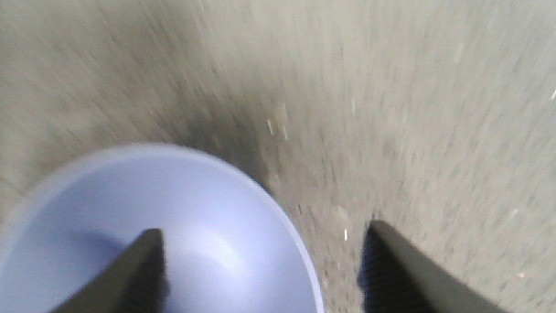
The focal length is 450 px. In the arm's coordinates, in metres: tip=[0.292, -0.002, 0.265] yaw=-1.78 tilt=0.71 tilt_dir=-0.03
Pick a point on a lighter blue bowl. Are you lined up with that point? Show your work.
Lighter blue bowl: at (243, 305)
Going straight down, the gripper lands at: (296, 271)
Offset right in the image: about -0.034 m
Offset up in the image: about -0.014 m
Image right, in the arm's axes = (cos(yaw), sin(yaw)) = (cos(-1.78), sin(-1.78)) = (-0.208, -0.978)
Image up, in the arm's axes = (-sin(yaw), cos(yaw)) = (0.978, -0.208)
Move = offset right * image right + offset up * image up = -0.034 * (-0.208, -0.978) + (-0.014) * (0.978, -0.208) = (-0.007, 0.036) m
New position = tip + move = (0.292, -0.002) + (-0.007, 0.036) = (0.285, 0.034) m
Length of the move = sqrt((-0.007)^2 + 0.036^2) = 0.037 m
Lined up (within 0.02 m)? 0.037 >= 0.02, so no
